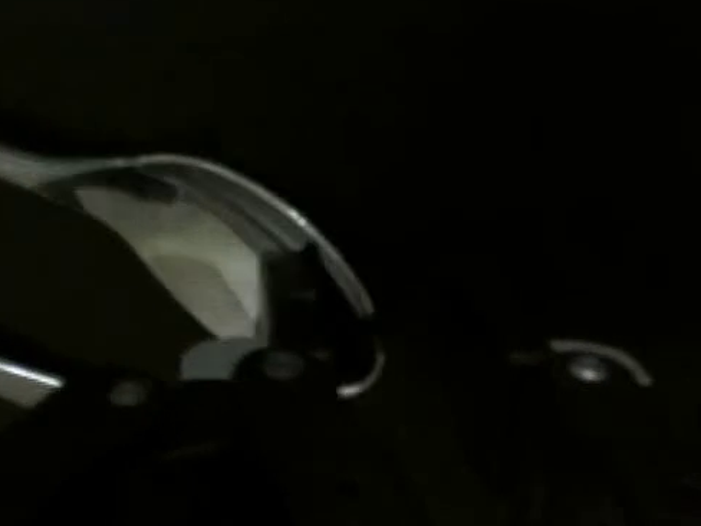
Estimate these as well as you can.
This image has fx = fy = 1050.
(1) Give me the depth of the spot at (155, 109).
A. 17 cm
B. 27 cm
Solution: A.
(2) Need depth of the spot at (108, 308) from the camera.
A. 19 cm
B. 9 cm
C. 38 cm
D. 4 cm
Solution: A.
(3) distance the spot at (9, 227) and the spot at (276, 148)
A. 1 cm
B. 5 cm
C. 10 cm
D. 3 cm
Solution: B.
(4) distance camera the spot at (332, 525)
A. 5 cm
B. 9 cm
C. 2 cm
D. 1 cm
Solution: B.
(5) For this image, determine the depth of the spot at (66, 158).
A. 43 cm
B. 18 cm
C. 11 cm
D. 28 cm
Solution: B.
